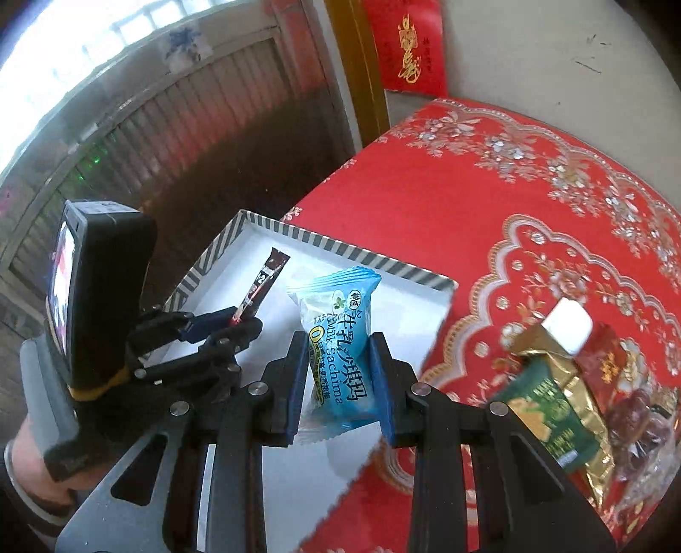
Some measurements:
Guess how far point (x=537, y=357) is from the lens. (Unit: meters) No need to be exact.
~0.13m

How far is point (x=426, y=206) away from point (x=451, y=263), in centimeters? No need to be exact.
~8cm

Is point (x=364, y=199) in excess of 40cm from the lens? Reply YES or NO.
NO

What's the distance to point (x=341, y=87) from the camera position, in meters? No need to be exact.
~0.48m

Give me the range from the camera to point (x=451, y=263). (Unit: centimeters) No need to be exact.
~21cm

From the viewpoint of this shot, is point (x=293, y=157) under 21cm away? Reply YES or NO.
NO

